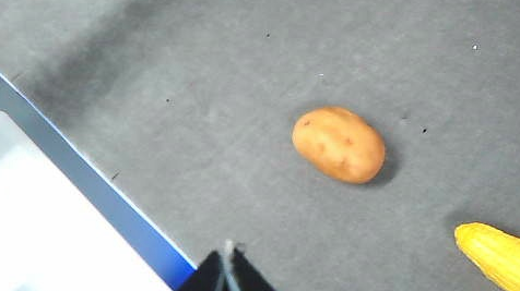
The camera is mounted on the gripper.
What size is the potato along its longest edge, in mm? Best guess, 88 mm.
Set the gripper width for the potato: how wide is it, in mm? Something like 60 mm.
